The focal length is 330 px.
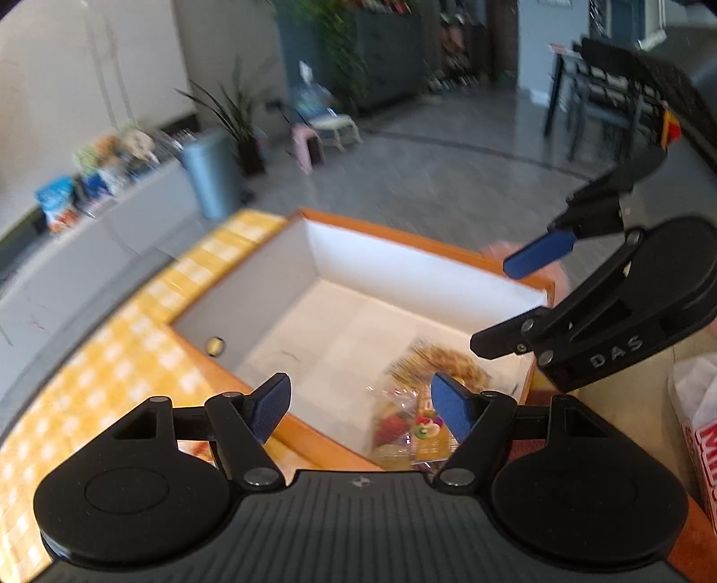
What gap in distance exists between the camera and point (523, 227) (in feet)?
3.817

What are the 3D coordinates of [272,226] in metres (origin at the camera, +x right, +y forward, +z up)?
(-0.145, 0.528, 0.122)

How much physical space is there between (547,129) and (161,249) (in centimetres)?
257.2

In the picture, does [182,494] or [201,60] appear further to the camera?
[201,60]

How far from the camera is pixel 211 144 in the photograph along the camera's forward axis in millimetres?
1222

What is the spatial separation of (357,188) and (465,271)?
1.277 m

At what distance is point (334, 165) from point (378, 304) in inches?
59.92

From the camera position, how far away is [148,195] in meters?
1.231

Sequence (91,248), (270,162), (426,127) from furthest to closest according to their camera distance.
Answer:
(426,127), (270,162), (91,248)

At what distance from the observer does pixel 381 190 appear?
4.720 ft

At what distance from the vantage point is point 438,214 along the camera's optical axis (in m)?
1.259

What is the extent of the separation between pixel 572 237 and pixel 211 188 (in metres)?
1.486

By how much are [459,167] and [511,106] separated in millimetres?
1917

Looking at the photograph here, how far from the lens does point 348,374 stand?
326mm

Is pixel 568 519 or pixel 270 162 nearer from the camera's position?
pixel 568 519

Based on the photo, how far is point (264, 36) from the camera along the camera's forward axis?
5.129 ft

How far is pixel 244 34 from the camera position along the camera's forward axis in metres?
1.456

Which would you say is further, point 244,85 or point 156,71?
point 244,85

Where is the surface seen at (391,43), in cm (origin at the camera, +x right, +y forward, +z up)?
(25.1, 214.3, 211.3)

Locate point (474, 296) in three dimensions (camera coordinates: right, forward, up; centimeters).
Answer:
(11.2, 31.8, 0.3)

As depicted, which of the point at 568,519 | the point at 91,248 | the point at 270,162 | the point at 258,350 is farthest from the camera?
the point at 270,162

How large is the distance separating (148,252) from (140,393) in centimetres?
130.2

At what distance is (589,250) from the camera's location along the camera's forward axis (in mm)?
1070
